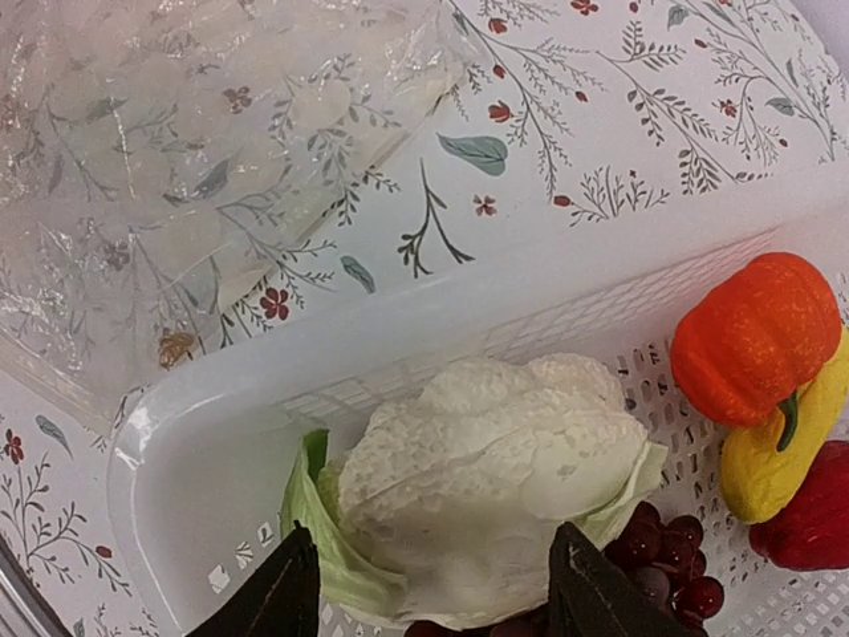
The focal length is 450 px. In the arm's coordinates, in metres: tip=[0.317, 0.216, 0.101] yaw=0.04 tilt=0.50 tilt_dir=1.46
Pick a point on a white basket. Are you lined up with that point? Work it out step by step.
White basket: at (204, 447)
Going straight down, the gripper lands at: (427, 519)
Gap right in the picture ~ -0.096 m
Gap up in the picture ~ -0.001 m
Picture right, in the arm's axes = (cos(yaw), sin(yaw)) = (cos(0.04), sin(0.04)) = (0.999, 0.040)
Picture up, in the arm's axes = (-sin(yaw), cos(yaw)) = (-0.040, 0.999)
Move = gap right * picture right + gap up * picture up = -0.096 * (0.999, 0.040) + (-0.001) * (-0.040, 0.999) = (-0.096, -0.005) m
New position = tip + move = (0.317, 0.216) + (-0.096, -0.005) = (0.221, 0.211) m
Distance to move = sqrt((-0.096)**2 + (-0.005)**2) = 0.096 m
Lined up (within 0.02 m)? 0.096 >= 0.02, so no
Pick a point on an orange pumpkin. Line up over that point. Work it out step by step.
Orange pumpkin: at (762, 335)
Going straight down, the gripper lands at: (427, 519)
Gap right in the picture ~ 0.119 m
Gap up in the picture ~ 0.044 m
Picture right, in the arm's axes = (cos(yaw), sin(yaw)) = (cos(0.04), sin(0.04)) = (0.999, 0.040)
Picture up, in the arm's axes = (-sin(yaw), cos(yaw)) = (-0.040, 0.999)
Move = gap right * picture right + gap up * picture up = 0.119 * (0.999, 0.040) + 0.044 * (-0.040, 0.999) = (0.117, 0.049) m
New position = tip + move = (0.317, 0.216) + (0.117, 0.049) = (0.434, 0.265) m
Distance to move = sqrt(0.117**2 + 0.049**2) = 0.127 m
Lined up already (within 0.02 m)? 0.127 >= 0.02, so no
